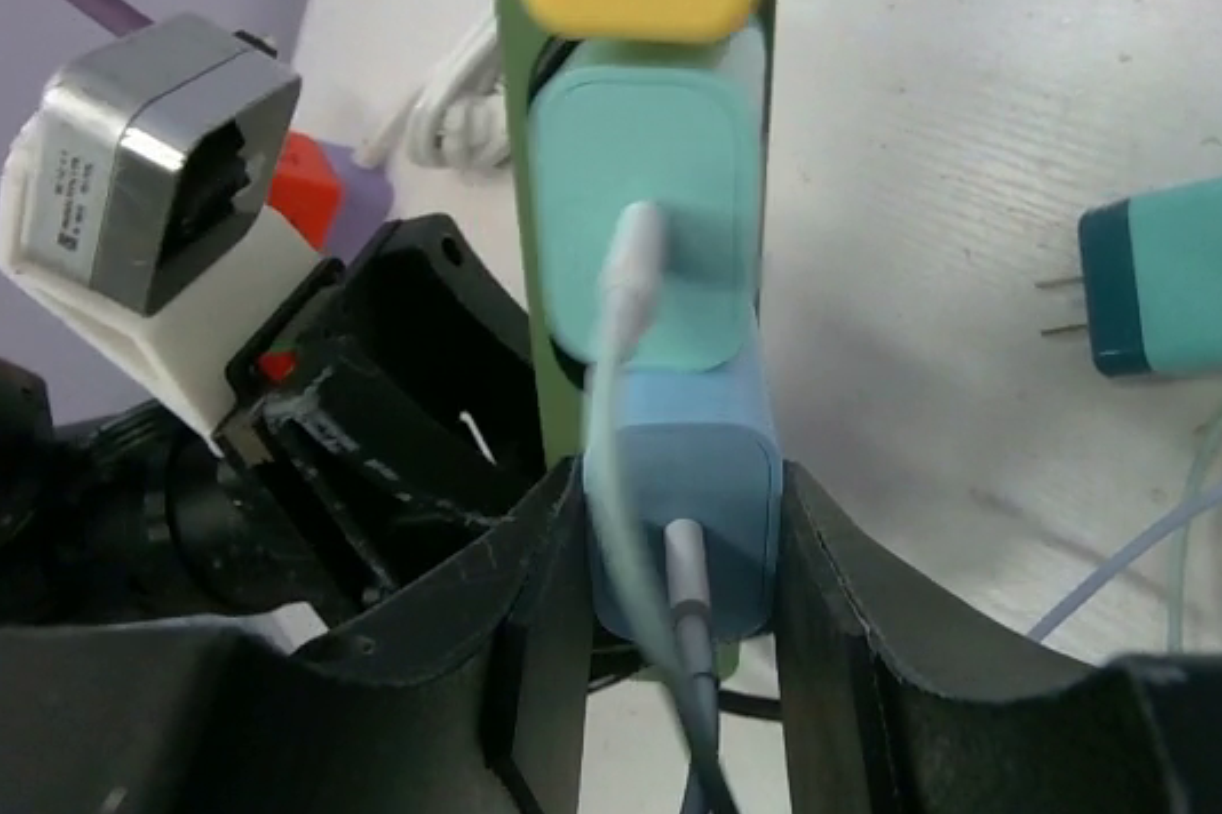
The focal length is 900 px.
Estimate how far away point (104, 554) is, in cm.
20.8
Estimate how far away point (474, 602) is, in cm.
8.8
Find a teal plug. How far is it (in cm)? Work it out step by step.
Position in the image: (1202, 270)
Endpoints: (1189, 186), (1219, 369)
Size in the image = sqrt((1219 - 1189)^2 + (369 - 186)^2) = 185 px
Physical size: about 4.1 cm
Depth = focal length * physical size / size in the image = 900 * 4.1 / 185 = 19.9 cm
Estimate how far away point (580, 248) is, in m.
0.117
